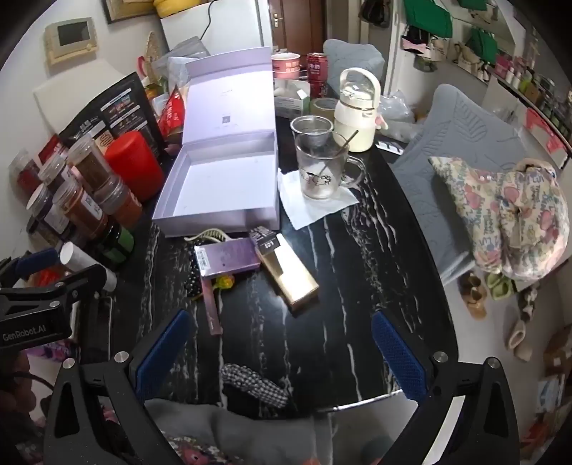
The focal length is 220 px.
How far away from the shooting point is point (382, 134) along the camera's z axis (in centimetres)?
152.9

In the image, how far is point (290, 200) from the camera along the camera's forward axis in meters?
0.395

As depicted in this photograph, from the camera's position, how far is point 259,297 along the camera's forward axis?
316 millimetres

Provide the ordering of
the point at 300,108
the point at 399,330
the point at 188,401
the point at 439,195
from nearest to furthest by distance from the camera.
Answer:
1. the point at 399,330
2. the point at 188,401
3. the point at 439,195
4. the point at 300,108

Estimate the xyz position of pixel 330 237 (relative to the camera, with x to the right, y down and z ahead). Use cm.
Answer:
(8.1, -1.0, 35.5)

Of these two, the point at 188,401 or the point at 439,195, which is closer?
the point at 188,401

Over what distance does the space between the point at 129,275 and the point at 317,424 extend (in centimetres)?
40.8

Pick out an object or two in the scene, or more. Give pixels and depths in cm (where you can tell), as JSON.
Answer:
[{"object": "red canister", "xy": [132, 168], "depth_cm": 36.1}, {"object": "checked scrunchie", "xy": [254, 388], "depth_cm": 22.7}, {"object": "gold box", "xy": [293, 277], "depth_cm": 28.6}, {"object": "glass mug", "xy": [322, 165]}, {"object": "dark Puco carton", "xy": [265, 238], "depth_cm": 25.3}, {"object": "black marble table", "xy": [350, 272], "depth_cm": 32.3}]

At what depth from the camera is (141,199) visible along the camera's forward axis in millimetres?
428

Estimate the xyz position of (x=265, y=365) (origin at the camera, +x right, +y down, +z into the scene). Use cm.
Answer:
(-2.2, 16.4, 26.6)

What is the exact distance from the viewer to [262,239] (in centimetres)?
25.4

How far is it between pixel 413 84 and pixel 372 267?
2.131 meters

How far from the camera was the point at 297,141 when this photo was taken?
0.322m

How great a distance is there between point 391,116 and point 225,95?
5.849 feet

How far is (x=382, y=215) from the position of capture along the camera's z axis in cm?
36.9

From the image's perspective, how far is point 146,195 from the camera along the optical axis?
426 millimetres

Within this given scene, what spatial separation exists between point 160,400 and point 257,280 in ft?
0.834

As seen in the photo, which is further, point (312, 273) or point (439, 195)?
point (439, 195)
